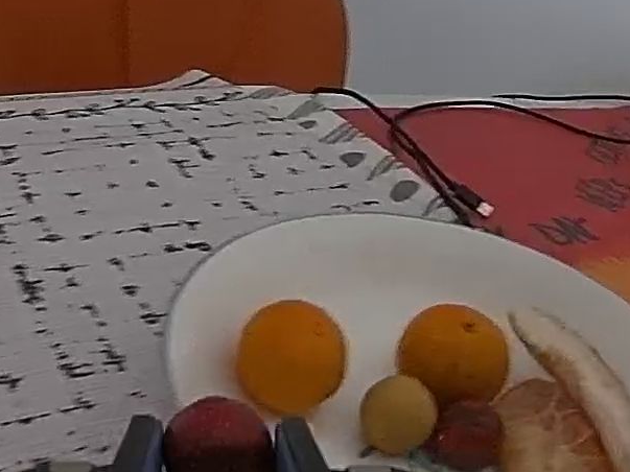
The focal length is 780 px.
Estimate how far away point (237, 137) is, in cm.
47.0
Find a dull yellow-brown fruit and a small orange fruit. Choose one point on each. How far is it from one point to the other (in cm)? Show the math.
Dull yellow-brown fruit: at (396, 414), depth ≈ 25.1 cm
Small orange fruit: at (292, 353), depth ≈ 25.6 cm
Offset in the image plane ≈ 4.0 cm
Depth offset = 25.6 − 25.1 = 0.5 cm
Total distance = √(offset in the image plane² + depth offset²) = √(4.0² + 0.5²) = 4.0 cm
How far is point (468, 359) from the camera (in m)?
0.265
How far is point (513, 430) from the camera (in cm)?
26.2
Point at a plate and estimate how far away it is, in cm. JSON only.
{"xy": [373, 273], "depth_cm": 32.2}
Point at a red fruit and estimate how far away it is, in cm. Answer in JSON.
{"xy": [216, 447], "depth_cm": 14.4}
